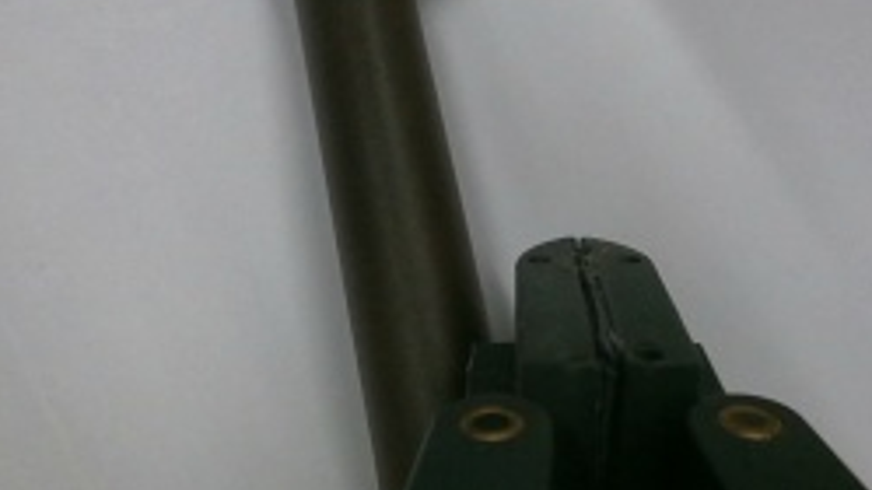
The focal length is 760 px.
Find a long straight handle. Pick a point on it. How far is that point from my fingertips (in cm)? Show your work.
Where the fingertips would meet: at (573, 302), depth ≈ 11.2 cm
Long straight handle: at (414, 295), depth ≈ 8.7 cm
Ahead = object depth − fingertip depth = 8.7 − 11.2 = -2.5 cm
Right of the fingertips ≈ -2.0 cm
Down from the fingertips ≈ -0.2 cm
Total distance = √(ahead² + right² + down²) = √((-2.5)² + (-2.0)² + (-0.2)²) = 3.2 cm
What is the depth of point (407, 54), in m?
0.10
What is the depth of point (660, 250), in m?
0.13
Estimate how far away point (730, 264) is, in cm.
12.8
